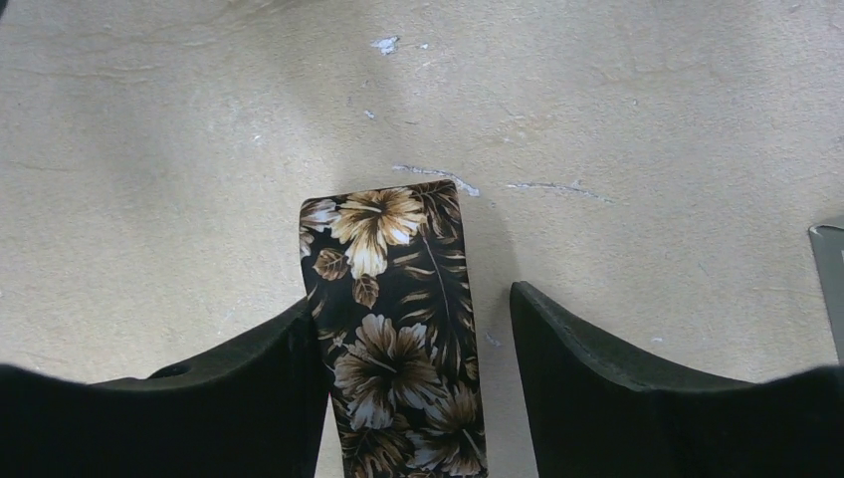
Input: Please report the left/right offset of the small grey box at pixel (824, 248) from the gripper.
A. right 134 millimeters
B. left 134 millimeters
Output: A
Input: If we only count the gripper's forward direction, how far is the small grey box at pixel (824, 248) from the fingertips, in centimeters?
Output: 0.7 centimeters
